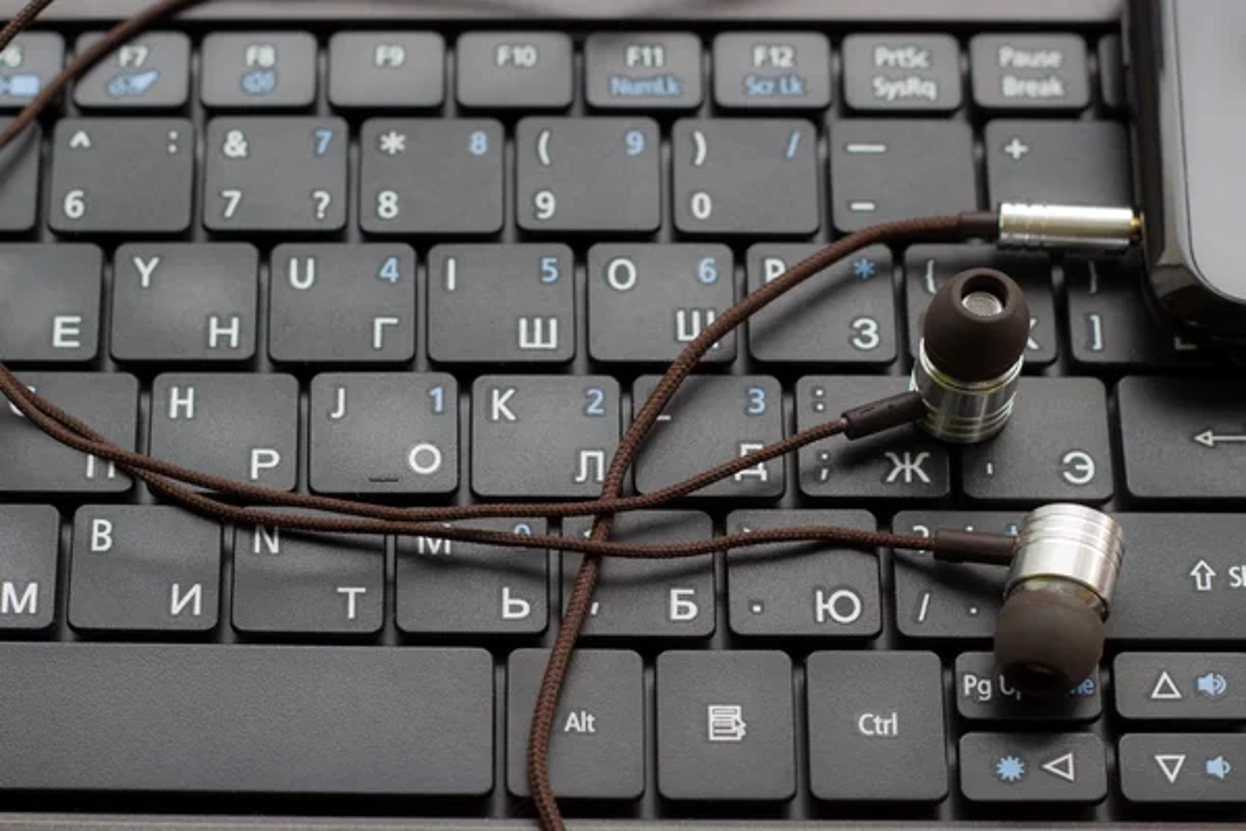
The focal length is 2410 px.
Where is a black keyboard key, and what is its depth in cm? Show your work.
Position in the image: (144, 570)
Endpoints: (71, 566), (219, 574)
Size in pixels = √((219 - 71)² + (574 - 566)²) = 148 px
Actual size ≈ 1.6 cm
Distance = focal length · actual size / size in pixels = 2410 · 1.6 / 148 = 26.1 cm
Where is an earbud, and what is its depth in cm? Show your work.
Position in the image: (1058, 599)
Endpoints: (1033, 692), (1080, 505)
Size in pixels = √((1080 - 1033)² + (692 - 505)²) = 193 px
Actual size ≈ 2.0 cm
Distance = focal length · actual size / size in pixels = 2410 · 2.0 / 193 = 25.0 cm
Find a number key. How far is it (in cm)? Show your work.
Position in the image: (430, 171)
Endpoints: (360, 177), (501, 175)
Size in pixels = √((501 - 360)² + (177 - 175)²) = 141 px
Actual size ≈ 1.6 cm
Distance = focal length · actual size / size in pixels = 2410 · 1.6 / 141 = 27.3 cm
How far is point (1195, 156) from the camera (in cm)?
26.6
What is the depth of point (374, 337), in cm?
26.8
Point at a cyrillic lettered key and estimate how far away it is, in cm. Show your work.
Position in the image: (802, 580)
Endpoints: (727, 566), (879, 595)
Size in pixels = √((879 - 727)² + (595 - 566)²) = 155 px
Actual size ≈ 1.7 cm
Distance = focal length · actual size / size in pixels = 2410 · 1.7 / 155 = 26.4 cm
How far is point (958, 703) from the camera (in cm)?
25.8
